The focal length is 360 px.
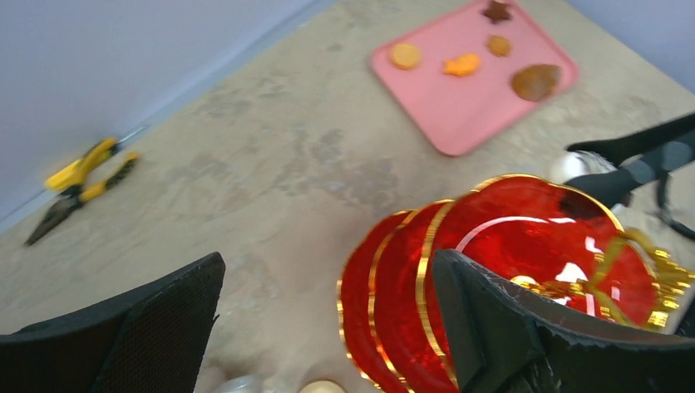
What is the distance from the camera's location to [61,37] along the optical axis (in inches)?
14.81

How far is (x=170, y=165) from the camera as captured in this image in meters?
0.489

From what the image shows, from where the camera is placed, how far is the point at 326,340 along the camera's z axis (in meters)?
0.431

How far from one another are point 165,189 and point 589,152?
0.488 meters

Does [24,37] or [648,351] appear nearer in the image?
[648,351]

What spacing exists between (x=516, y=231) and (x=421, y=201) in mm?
252

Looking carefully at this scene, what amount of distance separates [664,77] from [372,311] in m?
0.690

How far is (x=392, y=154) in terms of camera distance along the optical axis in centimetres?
52.1

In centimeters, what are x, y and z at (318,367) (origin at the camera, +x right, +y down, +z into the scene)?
(-3.4, 20.2, 42.0)

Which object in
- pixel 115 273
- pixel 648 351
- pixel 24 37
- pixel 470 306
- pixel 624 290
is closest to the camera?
pixel 648 351

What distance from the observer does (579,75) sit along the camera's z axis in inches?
23.56

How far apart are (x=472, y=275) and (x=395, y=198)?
0.390m

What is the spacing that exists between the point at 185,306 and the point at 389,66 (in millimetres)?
531

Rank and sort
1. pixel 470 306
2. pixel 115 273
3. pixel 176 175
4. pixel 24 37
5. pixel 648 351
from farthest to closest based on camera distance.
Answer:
1. pixel 176 175
2. pixel 115 273
3. pixel 24 37
4. pixel 470 306
5. pixel 648 351

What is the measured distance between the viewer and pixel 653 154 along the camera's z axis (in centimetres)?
25.2

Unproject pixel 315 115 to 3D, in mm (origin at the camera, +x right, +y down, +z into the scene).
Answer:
(-47, -120, 533)

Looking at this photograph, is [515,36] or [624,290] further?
[515,36]

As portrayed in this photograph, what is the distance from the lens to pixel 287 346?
426 millimetres

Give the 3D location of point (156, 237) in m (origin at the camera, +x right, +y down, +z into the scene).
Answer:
(-0.243, 0.052, 0.456)

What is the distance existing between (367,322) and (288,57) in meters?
0.412

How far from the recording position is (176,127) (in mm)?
509

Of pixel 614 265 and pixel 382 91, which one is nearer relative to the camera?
pixel 614 265

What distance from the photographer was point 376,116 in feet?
1.772
